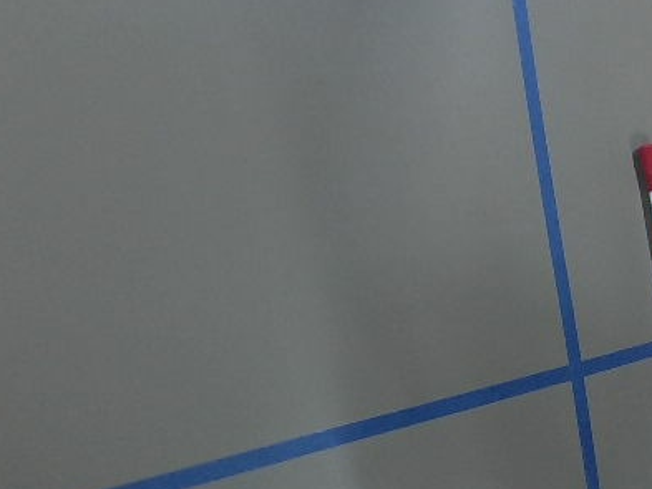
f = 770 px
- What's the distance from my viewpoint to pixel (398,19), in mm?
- Maybe 437 mm.
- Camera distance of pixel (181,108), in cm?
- Approximately 39.3 cm.
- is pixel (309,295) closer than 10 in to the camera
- no
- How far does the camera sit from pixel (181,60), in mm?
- About 393 mm.
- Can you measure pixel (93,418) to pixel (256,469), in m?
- Roughly 0.086 m.
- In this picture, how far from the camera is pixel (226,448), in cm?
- About 39.6 cm from the camera.
